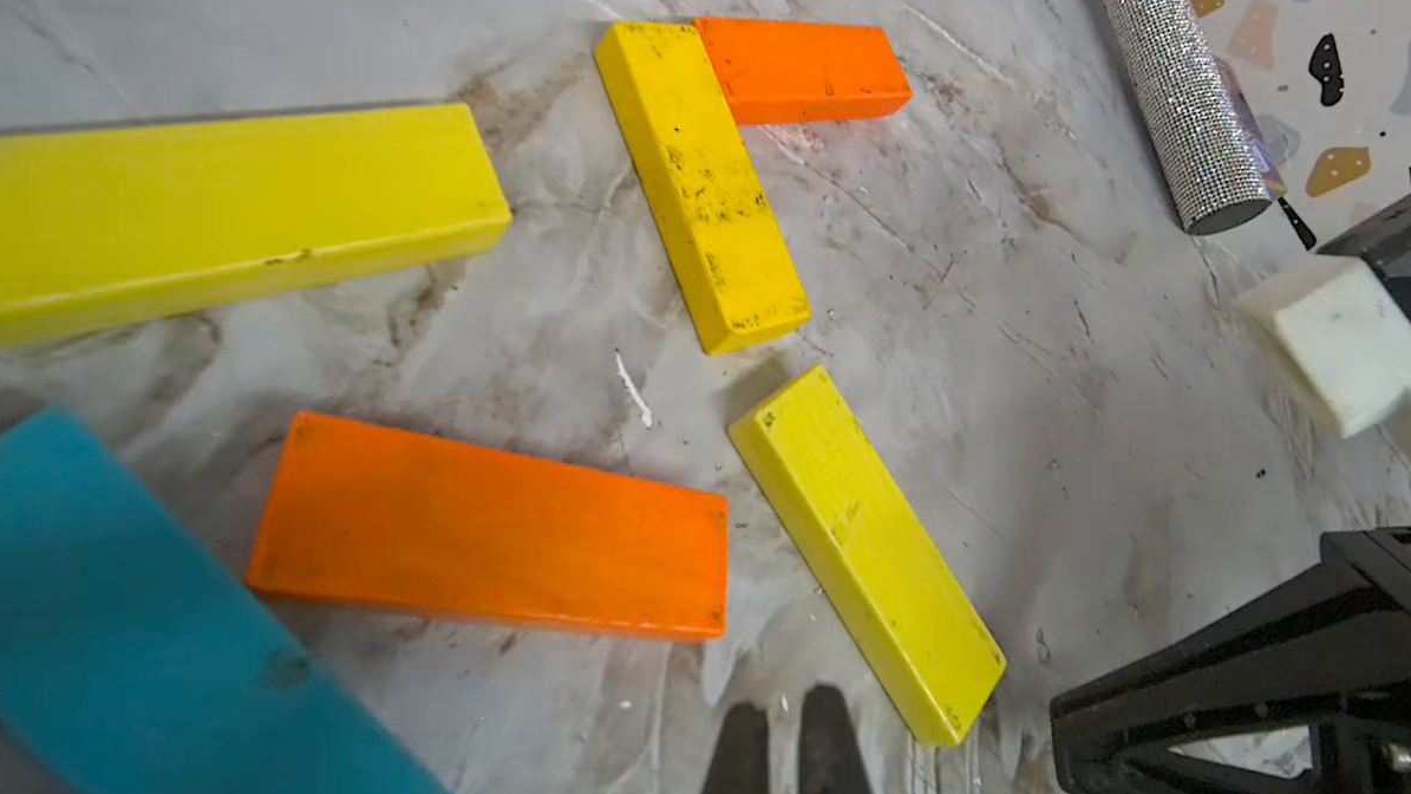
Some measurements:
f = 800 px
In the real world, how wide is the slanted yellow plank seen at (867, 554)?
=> 3.2 centimeters.
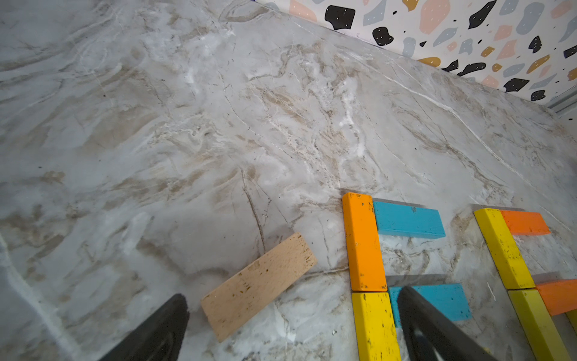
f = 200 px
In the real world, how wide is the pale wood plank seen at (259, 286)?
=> 3.0 centimeters.
